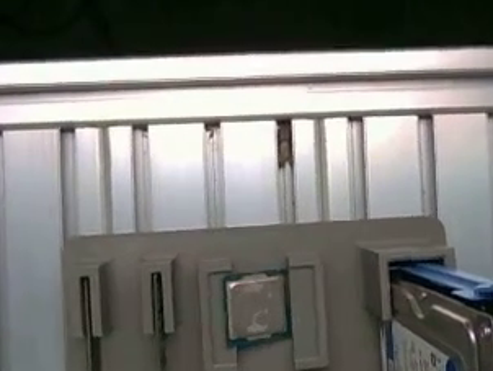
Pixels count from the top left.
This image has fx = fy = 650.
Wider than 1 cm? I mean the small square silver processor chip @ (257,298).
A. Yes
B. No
A. Yes
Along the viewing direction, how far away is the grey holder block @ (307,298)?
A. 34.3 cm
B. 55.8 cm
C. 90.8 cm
A. 34.3 cm
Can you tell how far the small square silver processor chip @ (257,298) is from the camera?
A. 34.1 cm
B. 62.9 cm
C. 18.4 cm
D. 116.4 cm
A. 34.1 cm
